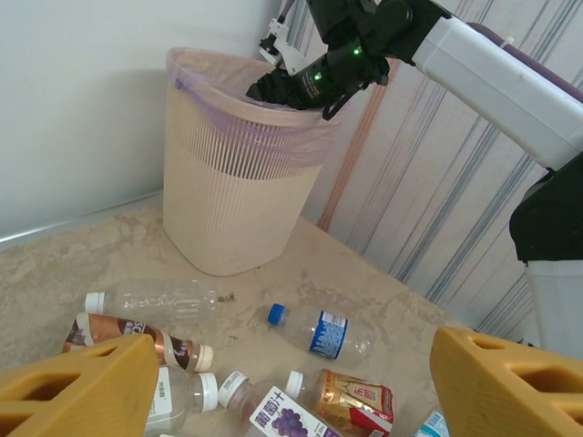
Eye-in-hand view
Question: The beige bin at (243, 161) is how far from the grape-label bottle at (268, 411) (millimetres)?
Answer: About 298 mm apart.

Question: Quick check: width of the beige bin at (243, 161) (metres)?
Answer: Just about 0.238 m.

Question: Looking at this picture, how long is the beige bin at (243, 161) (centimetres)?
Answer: Somewhere around 37.6 cm.

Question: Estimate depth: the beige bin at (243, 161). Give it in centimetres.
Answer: The beige bin at (243, 161) sits about 46.2 cm away.

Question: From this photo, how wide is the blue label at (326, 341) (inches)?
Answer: I'd estimate 1.6 in.

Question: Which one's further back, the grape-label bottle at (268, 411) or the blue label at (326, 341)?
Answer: the blue label

